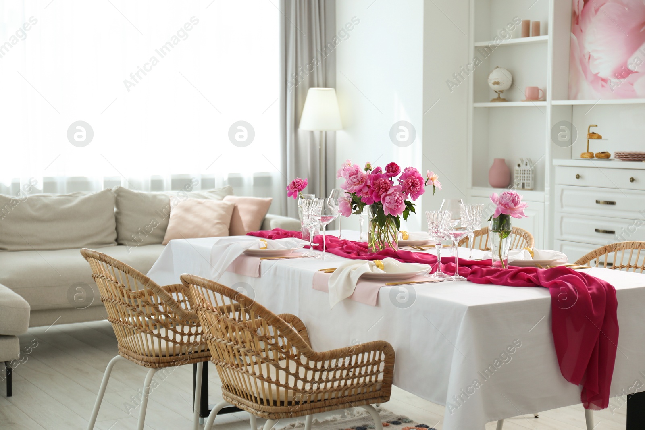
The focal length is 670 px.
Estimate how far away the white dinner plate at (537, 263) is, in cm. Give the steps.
Edge pixels: (507, 264), (566, 262)
Physical size ≈ 19.8 cm
Size in the image = √((566 - 507)² + (264 - 262)²) = 59 px
Distance from the camera = focal length × physical size / size in the image = 670 × 19.8 / 59 = 224.8 cm
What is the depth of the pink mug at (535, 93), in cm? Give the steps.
Edge pixels: (524, 93), (543, 93)
Physical size ≈ 13.0 cm
Size in the image = 543 - 524 = 19 px
Distance from the camera = focal length × physical size / size in the image = 670 × 13.0 / 19 = 458.4 cm
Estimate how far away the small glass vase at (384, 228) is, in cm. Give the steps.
Edge pixels: (374, 204), (374, 252)
Physical size ≈ 18.1 cm
Size in the image = 252 - 204 = 48 px
Distance from the camera = focal length × physical size / size in the image = 670 × 18.1 / 48 = 252.6 cm
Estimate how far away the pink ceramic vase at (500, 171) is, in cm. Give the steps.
Edge pixels: (499, 158), (499, 187)
Physical size ≈ 21.8 cm
Size in the image = 187 - 158 = 29 px
Distance from the camera = focal length × physical size / size in the image = 670 × 21.8 / 29 = 503.7 cm
